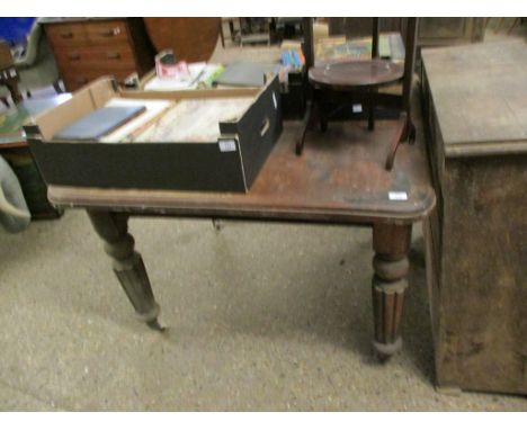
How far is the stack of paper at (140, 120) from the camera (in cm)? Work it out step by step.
Endpoints: (107, 102), (173, 104)
True size ~ 15.4 cm
Size in pixels = sqrt((173 - 107)**2 + (104 - 102)**2) = 66 px
Focal length ~ 440 px
Distance from the camera = focal length * true size / size in pixels = 440 * 15.4 / 66 = 102.7 cm
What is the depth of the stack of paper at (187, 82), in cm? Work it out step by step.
Endpoints: (148, 81), (220, 74)
True size ~ 21.1 cm
Size in pixels = sqrt((220 - 148)**2 + (81 - 74)**2) = 72 px
Distance from the camera = focal length * true size / size in pixels = 440 * 21.1 / 72 = 128.9 cm
